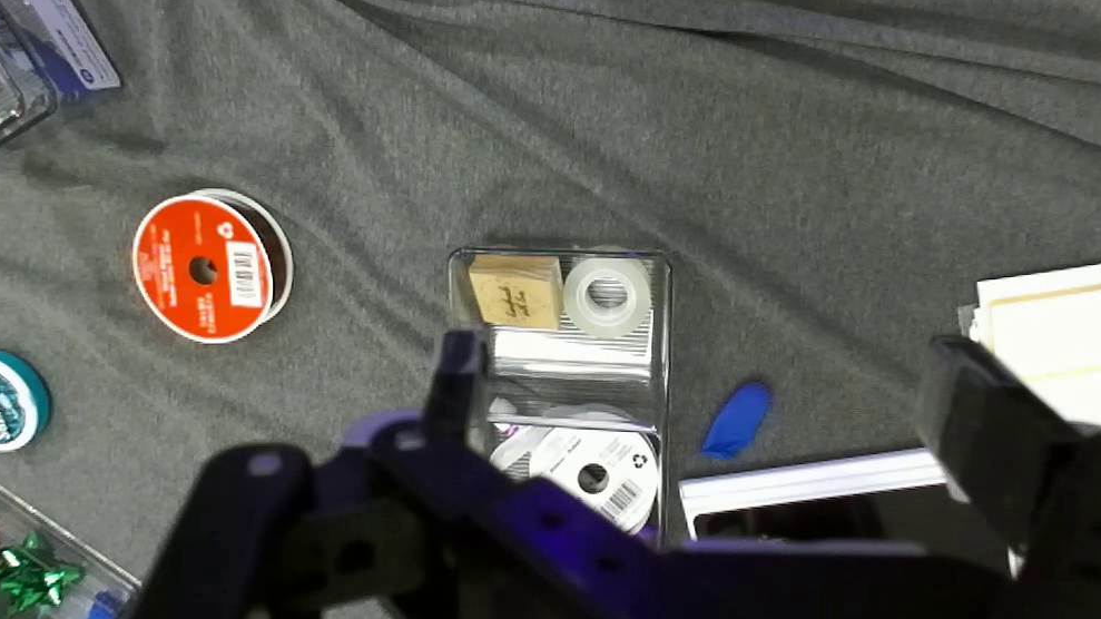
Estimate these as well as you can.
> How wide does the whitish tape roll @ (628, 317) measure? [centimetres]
approximately 5.3 cm
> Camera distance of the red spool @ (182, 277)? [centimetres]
approximately 53.9 cm
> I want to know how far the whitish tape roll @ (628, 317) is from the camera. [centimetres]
approximately 50.6 cm
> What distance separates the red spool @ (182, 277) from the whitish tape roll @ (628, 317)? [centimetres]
approximately 29.4 cm
